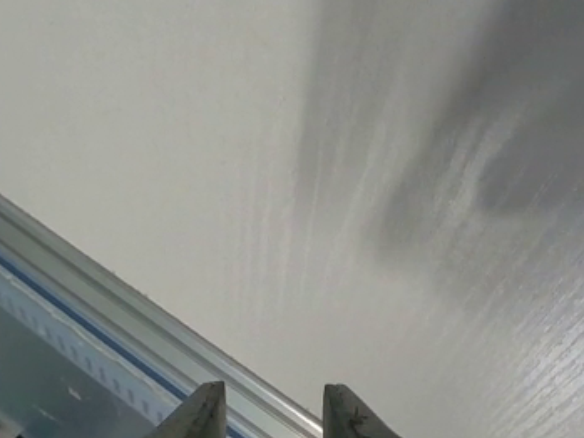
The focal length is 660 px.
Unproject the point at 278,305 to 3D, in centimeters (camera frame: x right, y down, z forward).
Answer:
(-0.6, 3.0, 22.6)

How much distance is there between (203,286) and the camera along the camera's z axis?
24.9 cm

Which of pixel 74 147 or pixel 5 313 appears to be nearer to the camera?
pixel 74 147

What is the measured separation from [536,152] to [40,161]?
0.197m

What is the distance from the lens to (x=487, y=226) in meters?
0.152

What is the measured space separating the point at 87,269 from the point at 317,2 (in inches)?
7.89

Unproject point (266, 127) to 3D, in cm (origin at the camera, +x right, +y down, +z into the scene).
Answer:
(-0.8, -2.3, 17.5)

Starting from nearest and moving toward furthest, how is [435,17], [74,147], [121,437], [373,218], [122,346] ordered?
[435,17] → [373,218] → [74,147] → [122,346] → [121,437]

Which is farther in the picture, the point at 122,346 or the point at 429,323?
the point at 122,346

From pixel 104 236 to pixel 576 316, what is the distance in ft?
0.615

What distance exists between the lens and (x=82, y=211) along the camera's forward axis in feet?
0.881

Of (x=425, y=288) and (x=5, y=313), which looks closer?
(x=425, y=288)

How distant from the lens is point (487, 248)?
15.6cm

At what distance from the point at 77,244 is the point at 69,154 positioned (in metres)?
0.060

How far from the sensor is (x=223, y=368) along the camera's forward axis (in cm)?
28.2

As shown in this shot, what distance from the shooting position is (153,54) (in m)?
0.185

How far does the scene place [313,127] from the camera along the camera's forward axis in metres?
0.165

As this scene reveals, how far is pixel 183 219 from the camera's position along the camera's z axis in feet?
0.744

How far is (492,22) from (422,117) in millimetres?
26

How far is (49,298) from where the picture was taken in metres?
0.359

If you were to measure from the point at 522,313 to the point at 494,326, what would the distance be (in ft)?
0.036

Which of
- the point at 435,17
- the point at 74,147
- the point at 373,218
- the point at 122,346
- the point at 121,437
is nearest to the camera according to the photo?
the point at 435,17

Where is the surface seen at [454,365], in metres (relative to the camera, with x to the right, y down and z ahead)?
(0.046, 0.043, 0.191)
